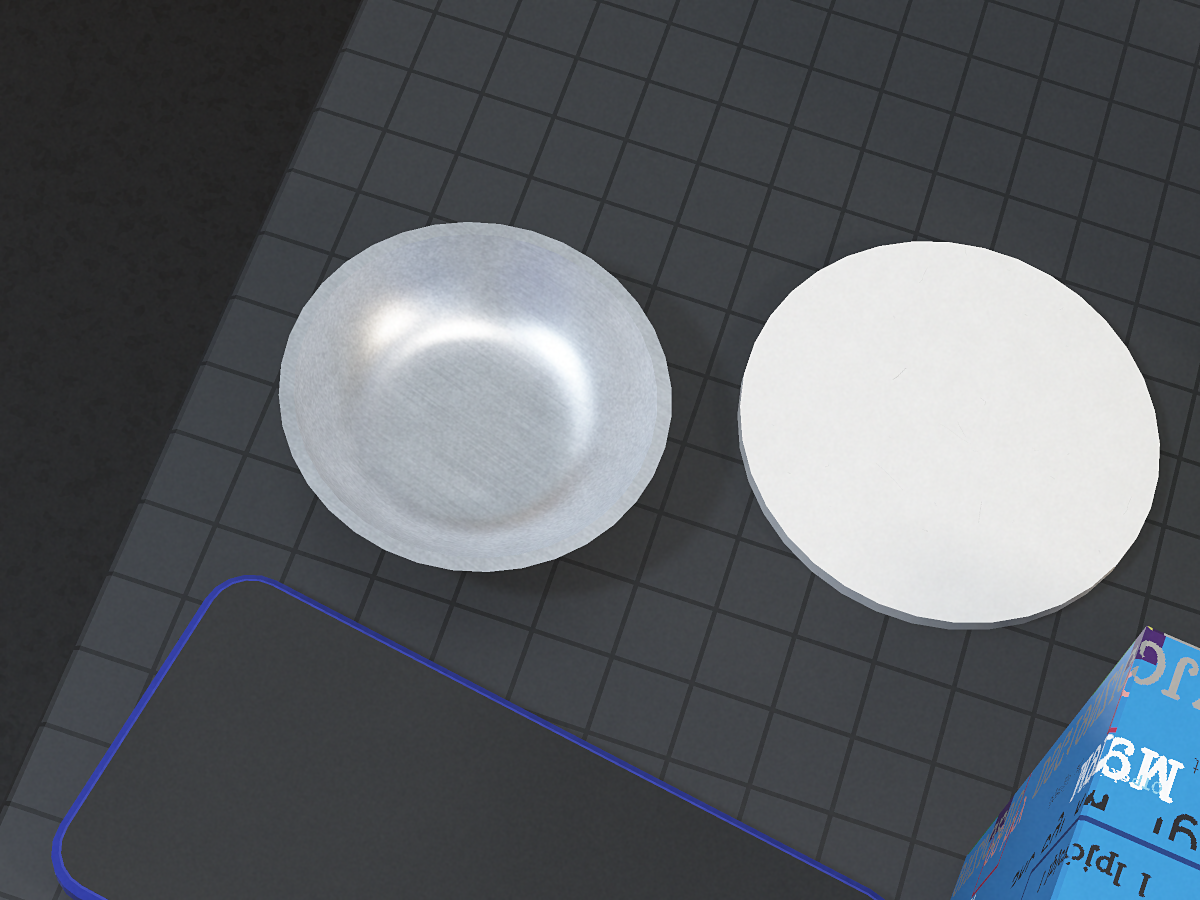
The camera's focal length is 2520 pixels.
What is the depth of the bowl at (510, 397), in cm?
51.6
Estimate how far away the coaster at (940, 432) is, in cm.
54.3
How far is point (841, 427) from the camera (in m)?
0.542
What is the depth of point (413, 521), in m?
0.520
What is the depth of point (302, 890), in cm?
48.2
